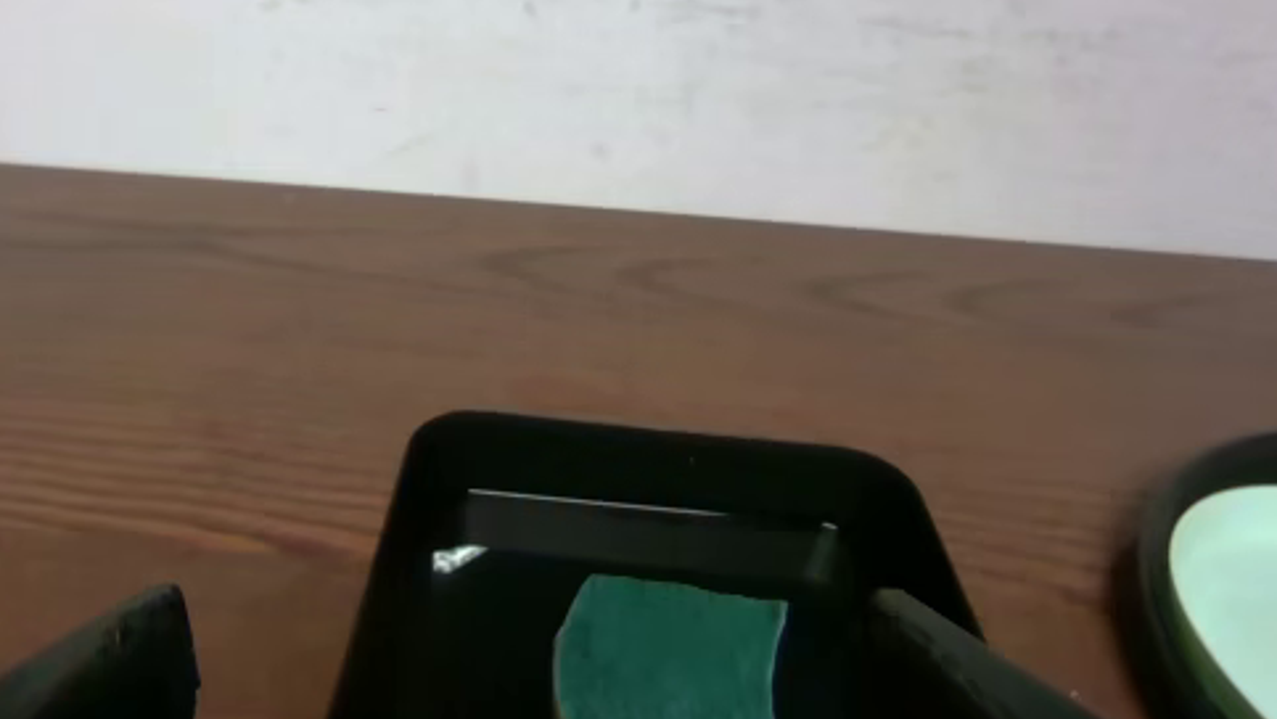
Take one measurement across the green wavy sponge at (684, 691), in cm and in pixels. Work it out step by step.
True size ≈ 6.3 cm
Edges: (553, 691), (773, 691)
Apparent size = 773 - 553 = 220 px
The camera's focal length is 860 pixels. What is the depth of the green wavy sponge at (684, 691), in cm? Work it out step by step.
Distance from the camera = focal length * true size / apparent size = 860 * 6.3 / 220 = 24.6 cm
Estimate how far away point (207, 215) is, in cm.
56.7
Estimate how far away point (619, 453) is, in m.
0.32
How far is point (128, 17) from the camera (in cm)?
56.1
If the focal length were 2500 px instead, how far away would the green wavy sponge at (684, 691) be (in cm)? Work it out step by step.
Distance from the camera = focal length * true size / apparent size = 2500 * 6.3 / 220 = 71.6 cm
